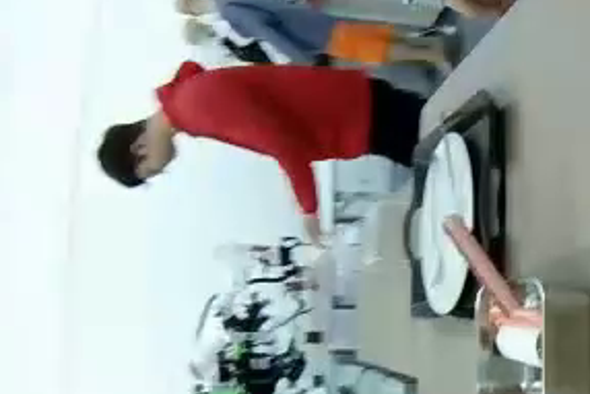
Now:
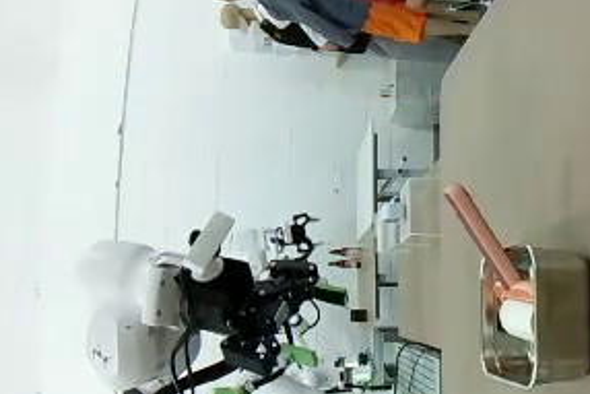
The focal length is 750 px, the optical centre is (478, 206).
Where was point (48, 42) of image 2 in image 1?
[9, 50]
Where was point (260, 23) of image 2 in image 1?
[222, 40]
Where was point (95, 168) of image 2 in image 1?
[52, 179]
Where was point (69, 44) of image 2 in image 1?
[29, 53]
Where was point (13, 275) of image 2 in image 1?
out of view
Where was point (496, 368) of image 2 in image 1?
out of view
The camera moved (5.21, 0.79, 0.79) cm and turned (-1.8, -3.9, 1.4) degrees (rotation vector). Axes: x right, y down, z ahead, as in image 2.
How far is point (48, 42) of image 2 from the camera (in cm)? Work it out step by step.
Match in image 1: (9, 50)
Lens distortion: too large to triangulate
Depth ≈ 463.5 cm
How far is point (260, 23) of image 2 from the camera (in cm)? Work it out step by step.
Match in image 1: (222, 40)
Lens distortion: too large to triangulate
Depth ≈ 478.8 cm
